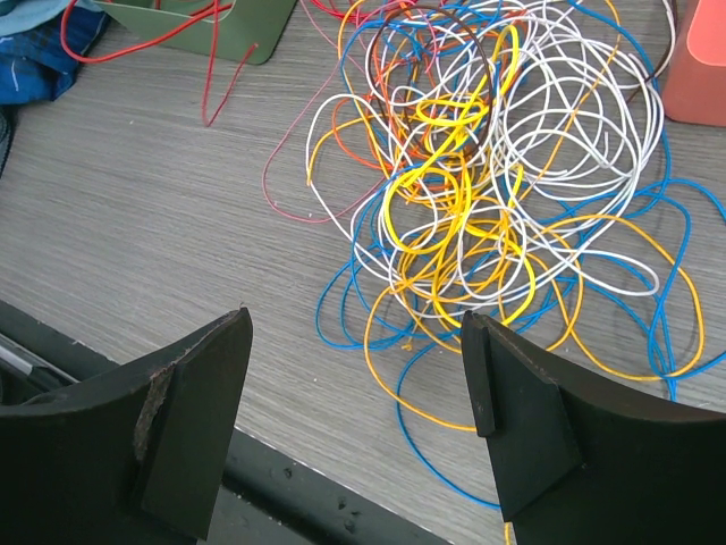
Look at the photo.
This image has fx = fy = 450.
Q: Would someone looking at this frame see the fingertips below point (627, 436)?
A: no
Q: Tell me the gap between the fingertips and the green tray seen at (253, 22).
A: 31.3 cm
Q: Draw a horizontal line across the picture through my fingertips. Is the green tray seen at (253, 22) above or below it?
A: above
